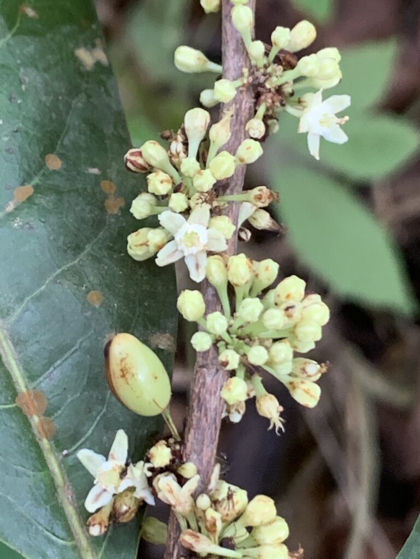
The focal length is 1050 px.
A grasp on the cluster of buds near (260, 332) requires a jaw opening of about 0.020 m.
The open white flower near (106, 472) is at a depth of 0.121 m.
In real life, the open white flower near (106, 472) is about 0.010 m long.
